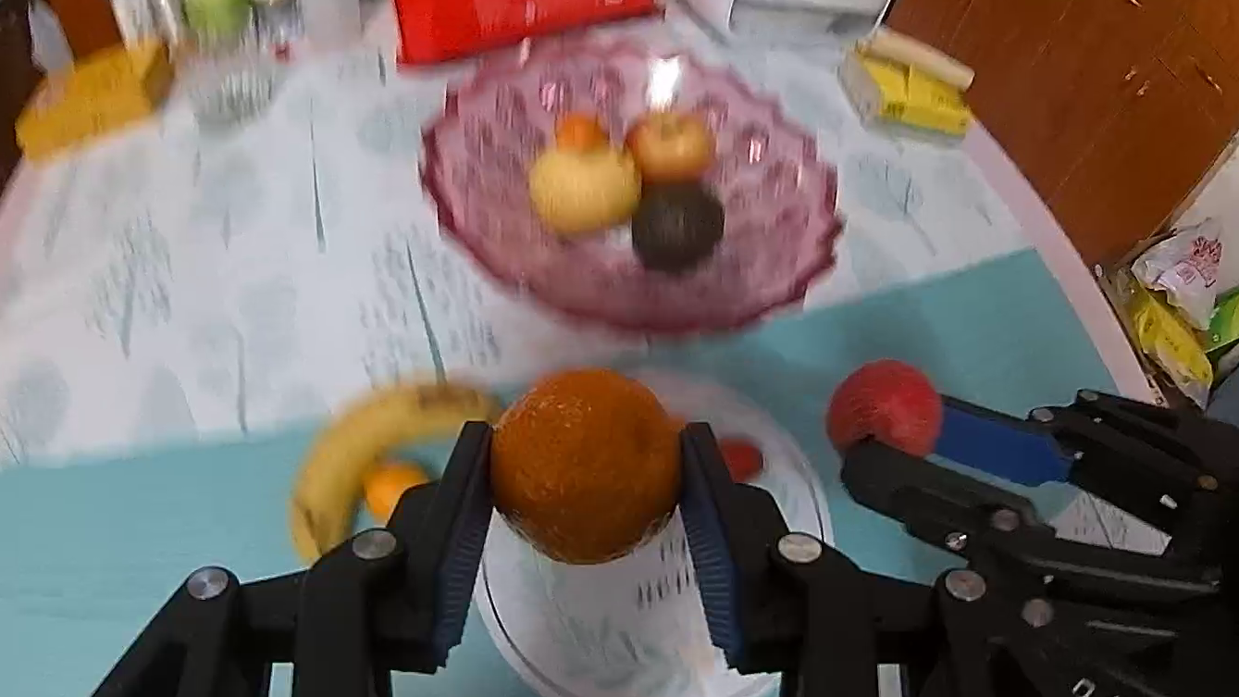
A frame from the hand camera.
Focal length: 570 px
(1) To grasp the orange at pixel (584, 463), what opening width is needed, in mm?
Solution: 37 millimeters.
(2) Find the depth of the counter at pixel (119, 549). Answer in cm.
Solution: 23.0 centimeters.
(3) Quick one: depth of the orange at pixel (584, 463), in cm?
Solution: 10.0 centimeters.
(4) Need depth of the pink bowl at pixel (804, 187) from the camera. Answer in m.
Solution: 0.371 meters.
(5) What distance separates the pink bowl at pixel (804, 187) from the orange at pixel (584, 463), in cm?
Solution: 33.1 centimeters.
